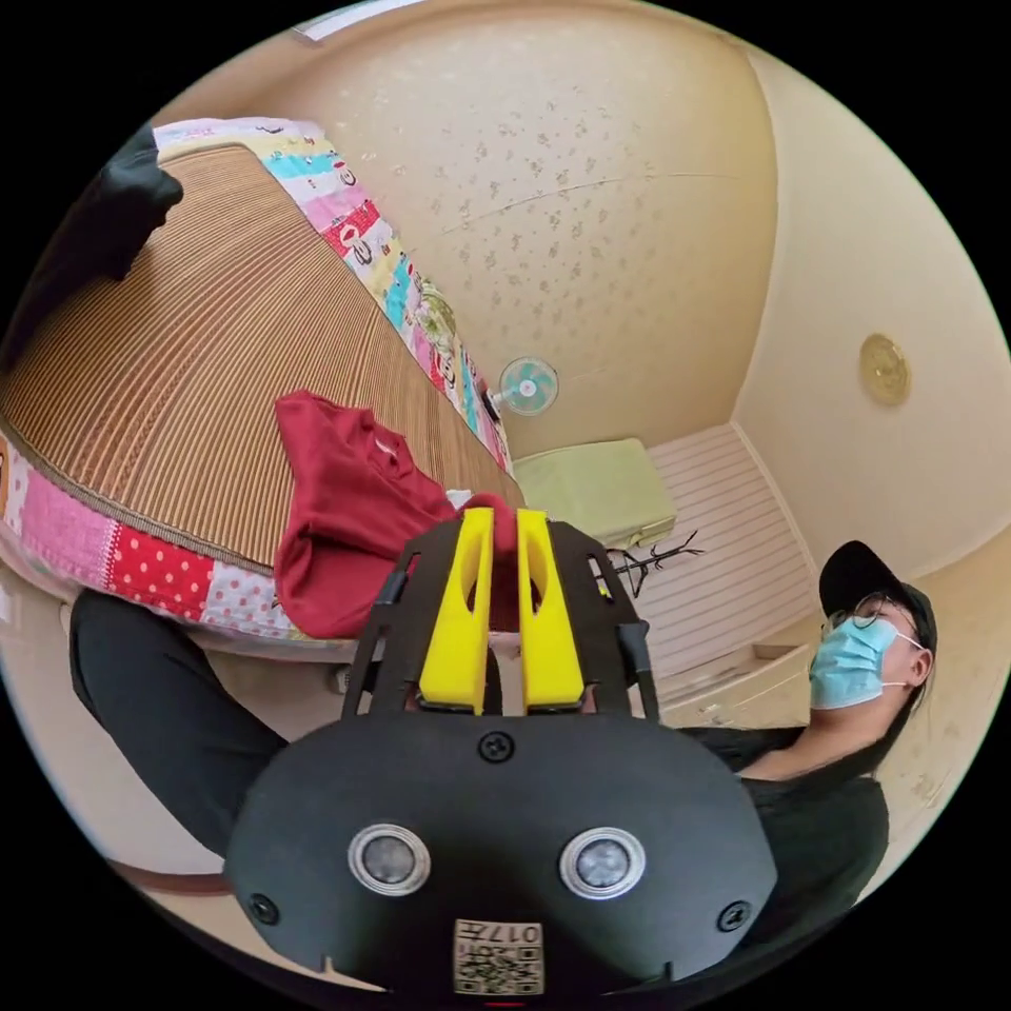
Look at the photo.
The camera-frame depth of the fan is 1.8m.
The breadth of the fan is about 0.4m.
